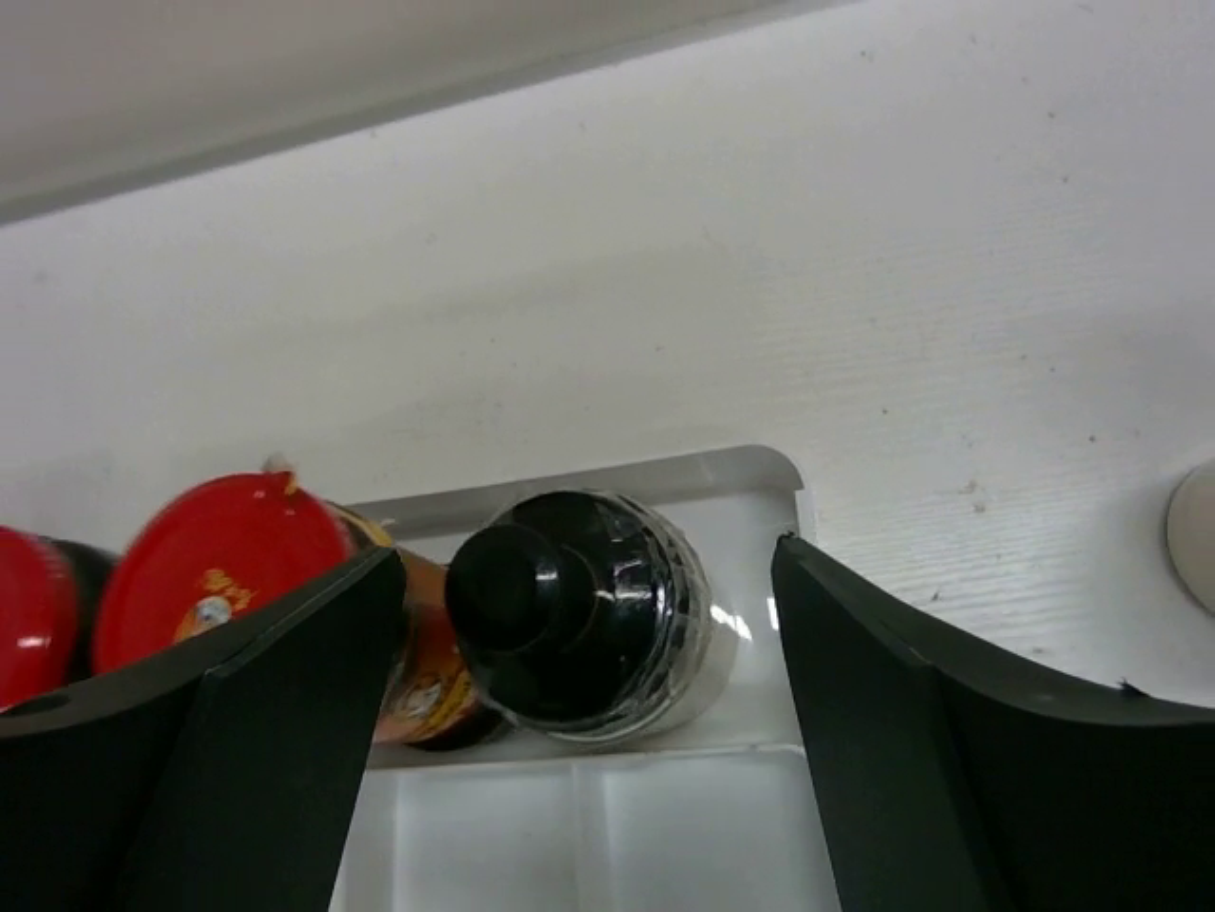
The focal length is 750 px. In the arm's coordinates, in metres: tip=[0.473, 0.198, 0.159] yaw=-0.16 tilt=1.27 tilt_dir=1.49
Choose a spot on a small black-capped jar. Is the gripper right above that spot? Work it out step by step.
Small black-capped jar: pixel (579, 603)
Where the gripper would land: (593, 565)
Offset right in the image ≈ -0.003 m
Offset up in the image ≈ -0.007 m
Image right, in the arm's axes = (cos(yaw), sin(yaw)) = (cos(-0.16), sin(-0.16)) = (0.987, -0.159)
Image up, in the arm's axes = (-sin(yaw), cos(yaw)) = (0.159, 0.987)
Move = offset right · image right + offset up · image up = -0.003 · (0.987, -0.159) + (-0.007) · (0.159, 0.987) = (-0.004, -0.006) m
Goal = tip + move = (0.473, 0.198) + (-0.004, -0.006) = (0.469, 0.192) m
Length of the move = √((-0.004)² + (-0.006)²) = 0.007 m
Lined up (within 0.02 m)? 0.007 < 0.02, so yes
